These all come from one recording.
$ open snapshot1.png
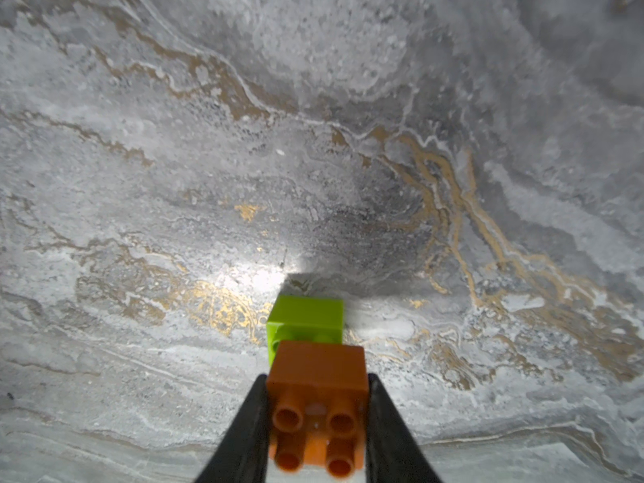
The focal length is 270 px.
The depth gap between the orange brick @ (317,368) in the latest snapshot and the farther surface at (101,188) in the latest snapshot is 3.2 centimetres.
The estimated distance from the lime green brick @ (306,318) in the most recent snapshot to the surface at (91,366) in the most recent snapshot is 14.7 centimetres.
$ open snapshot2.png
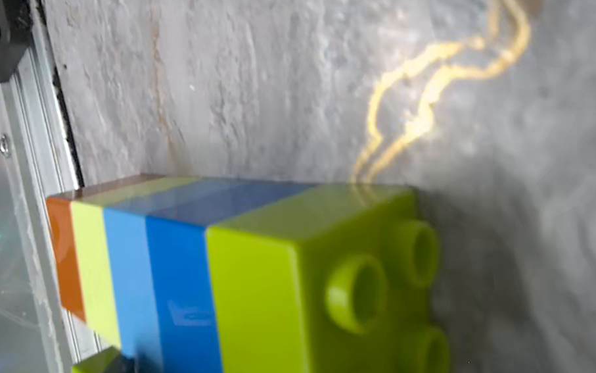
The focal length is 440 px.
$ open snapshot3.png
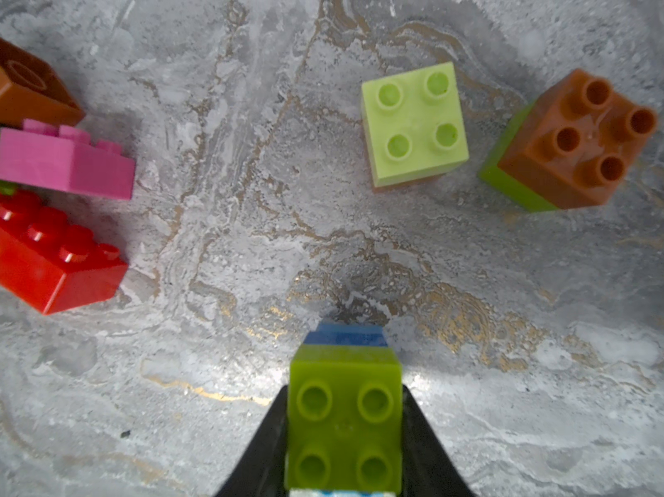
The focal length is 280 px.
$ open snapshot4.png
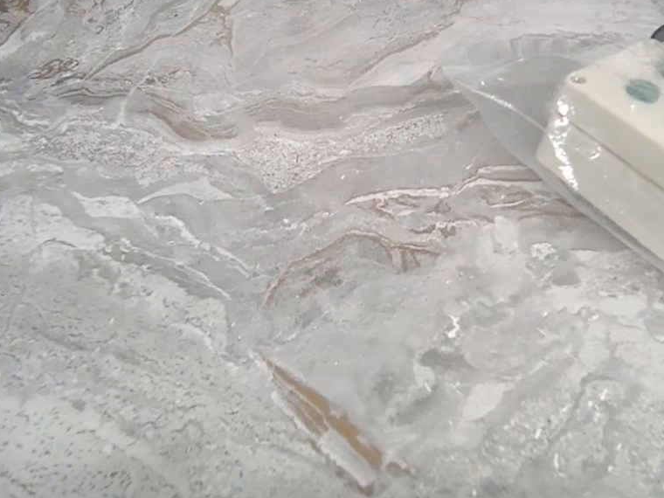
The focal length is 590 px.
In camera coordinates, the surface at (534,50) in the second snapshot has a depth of 6.4 centimetres.
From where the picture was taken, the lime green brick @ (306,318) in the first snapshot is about 11.3 centimetres away.
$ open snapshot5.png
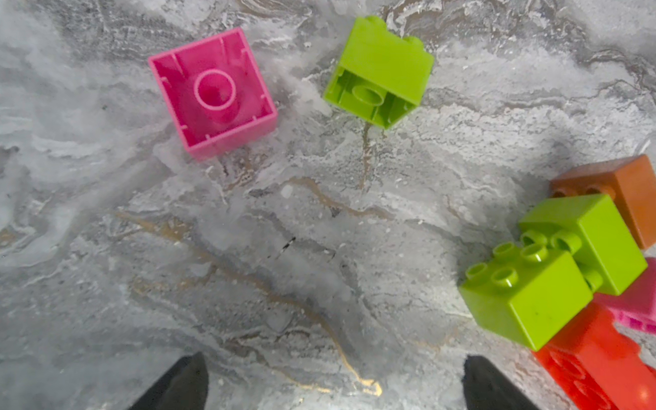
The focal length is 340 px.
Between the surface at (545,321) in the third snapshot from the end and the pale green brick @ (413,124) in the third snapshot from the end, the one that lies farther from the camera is the surface at (545,321) in the third snapshot from the end.
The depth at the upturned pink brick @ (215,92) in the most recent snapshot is 11.9 centimetres.
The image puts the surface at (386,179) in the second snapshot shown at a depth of 8.1 centimetres.
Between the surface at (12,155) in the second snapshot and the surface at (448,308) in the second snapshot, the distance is 22.1 centimetres.
